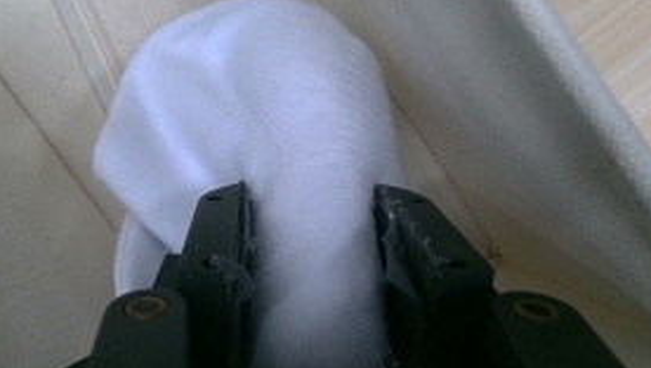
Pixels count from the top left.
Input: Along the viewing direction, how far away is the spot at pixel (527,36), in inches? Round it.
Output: 3
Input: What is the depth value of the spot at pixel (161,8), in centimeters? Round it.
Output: 16
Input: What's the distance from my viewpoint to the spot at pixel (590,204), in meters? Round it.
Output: 0.09
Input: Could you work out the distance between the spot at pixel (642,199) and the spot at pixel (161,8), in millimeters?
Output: 140
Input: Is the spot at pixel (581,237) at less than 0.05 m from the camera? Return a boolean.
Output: False
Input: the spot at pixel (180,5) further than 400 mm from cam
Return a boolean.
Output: False
